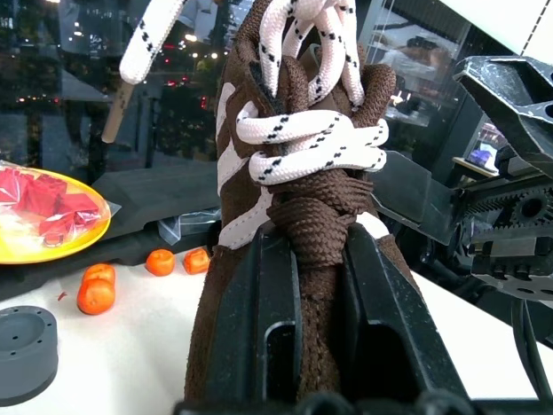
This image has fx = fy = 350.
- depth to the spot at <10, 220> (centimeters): 38
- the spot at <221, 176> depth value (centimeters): 13
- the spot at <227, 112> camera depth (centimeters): 11
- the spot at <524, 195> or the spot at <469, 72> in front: spot at <469, 72>
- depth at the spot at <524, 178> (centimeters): 14
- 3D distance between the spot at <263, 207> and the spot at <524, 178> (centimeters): 11
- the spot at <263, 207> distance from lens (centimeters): 9
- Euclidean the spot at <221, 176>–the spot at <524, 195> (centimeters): 12
